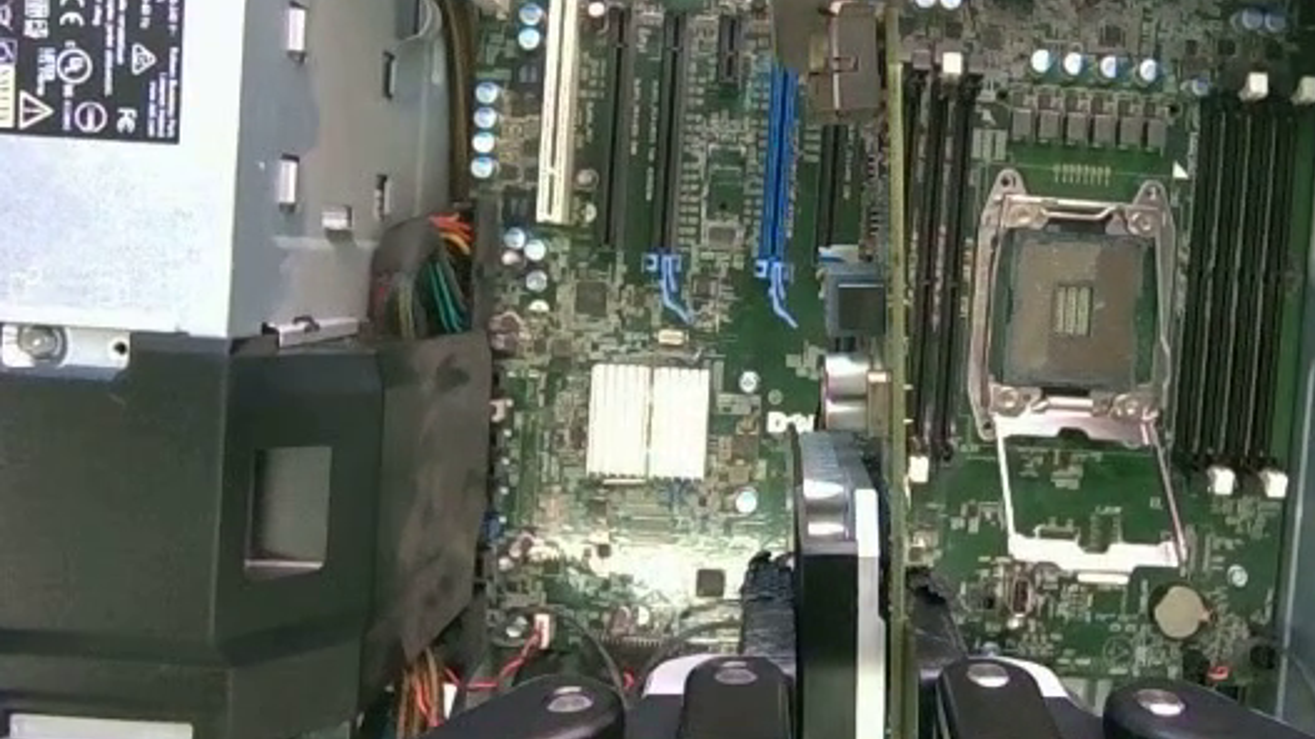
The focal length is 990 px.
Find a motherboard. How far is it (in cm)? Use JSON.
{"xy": [652, 440], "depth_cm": 37.0}
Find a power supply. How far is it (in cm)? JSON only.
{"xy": [150, 16], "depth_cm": 22.1}
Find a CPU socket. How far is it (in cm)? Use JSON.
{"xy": [1079, 300], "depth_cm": 37.5}
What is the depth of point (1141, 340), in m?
0.38
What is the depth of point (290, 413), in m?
0.23
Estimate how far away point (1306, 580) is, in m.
0.37
